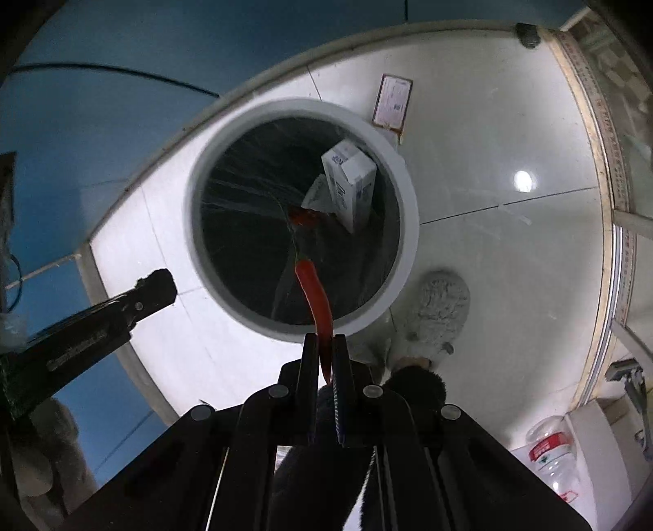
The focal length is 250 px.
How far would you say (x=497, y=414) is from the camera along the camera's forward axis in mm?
458

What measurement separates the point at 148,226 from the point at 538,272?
87.0cm

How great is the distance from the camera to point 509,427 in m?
0.466

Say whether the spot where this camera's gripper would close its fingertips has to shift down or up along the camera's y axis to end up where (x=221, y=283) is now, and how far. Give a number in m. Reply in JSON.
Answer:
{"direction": "up", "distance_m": 0.031}

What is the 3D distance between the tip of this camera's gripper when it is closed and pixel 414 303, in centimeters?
32.2

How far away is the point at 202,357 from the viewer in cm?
61.6

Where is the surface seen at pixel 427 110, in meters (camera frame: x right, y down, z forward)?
(0.158, -0.262, 0.306)

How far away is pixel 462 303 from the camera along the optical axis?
0.395 m

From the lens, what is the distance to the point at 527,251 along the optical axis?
336 mm

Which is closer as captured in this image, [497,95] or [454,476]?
[454,476]

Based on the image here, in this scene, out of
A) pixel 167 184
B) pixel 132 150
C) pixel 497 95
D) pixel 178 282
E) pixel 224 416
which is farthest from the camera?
pixel 178 282

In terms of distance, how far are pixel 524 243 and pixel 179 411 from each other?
4.073 ft

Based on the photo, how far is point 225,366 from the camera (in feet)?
1.974

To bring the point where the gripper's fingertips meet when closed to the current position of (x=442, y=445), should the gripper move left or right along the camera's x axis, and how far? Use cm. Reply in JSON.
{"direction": "right", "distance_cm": 3.1}

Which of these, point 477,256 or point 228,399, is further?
point 228,399

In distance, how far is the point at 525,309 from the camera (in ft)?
1.205

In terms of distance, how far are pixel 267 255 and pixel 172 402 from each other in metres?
0.904

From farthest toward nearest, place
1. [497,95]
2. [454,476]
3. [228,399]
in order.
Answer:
[228,399] > [497,95] > [454,476]

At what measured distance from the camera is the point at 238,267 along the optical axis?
305mm

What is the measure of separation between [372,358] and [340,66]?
0.525 metres

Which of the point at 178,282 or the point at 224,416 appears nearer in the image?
the point at 224,416

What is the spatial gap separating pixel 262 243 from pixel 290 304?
0.313 feet

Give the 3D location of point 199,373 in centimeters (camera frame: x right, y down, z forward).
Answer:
(-38.2, 28.4, 65.1)

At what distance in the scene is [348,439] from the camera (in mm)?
60

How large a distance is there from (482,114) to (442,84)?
0.079 m

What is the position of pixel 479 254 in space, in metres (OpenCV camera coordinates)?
(0.255, -0.040, 0.362)

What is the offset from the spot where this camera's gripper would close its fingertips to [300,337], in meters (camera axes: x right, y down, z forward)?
(-0.028, 0.025, 0.129)
